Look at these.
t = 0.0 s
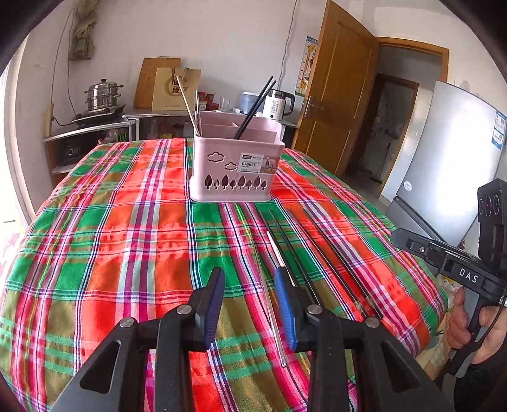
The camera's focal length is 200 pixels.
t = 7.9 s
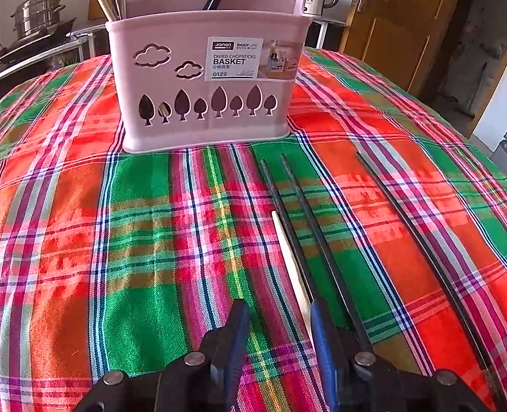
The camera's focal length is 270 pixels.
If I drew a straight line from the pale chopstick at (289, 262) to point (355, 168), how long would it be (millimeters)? From the pale chopstick at (289, 262) to point (355, 168) it is 112 millimeters.
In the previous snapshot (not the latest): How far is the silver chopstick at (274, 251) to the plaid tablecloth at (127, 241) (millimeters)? Straight-line distance, the silver chopstick at (274, 251) to the plaid tablecloth at (127, 241): 198 millimeters.
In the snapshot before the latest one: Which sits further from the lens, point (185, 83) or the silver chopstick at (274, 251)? Between point (185, 83) and the silver chopstick at (274, 251), the one that lies farther from the camera is point (185, 83).
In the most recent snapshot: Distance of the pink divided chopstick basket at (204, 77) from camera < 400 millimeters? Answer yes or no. yes
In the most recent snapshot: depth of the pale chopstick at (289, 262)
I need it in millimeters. The camera is separated from the pale chopstick at (289, 262) by 148 millimeters.
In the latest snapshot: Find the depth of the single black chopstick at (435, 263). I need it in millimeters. The camera sees the single black chopstick at (435, 263) at a depth of 153 millimeters.
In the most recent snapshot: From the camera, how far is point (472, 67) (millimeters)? The distance between the camera and point (472, 67) comes out to 2381 millimeters.
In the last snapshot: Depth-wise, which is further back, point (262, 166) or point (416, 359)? Depth comparison of point (262, 166) and point (416, 359): the farther is point (262, 166).
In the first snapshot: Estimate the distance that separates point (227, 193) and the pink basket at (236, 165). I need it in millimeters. As the crow flies, point (227, 193) to the pink basket at (236, 165) is 52 millimeters.
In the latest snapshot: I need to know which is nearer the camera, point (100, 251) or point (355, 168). In the comparison between point (100, 251) and point (355, 168), the closer to the camera is point (100, 251).
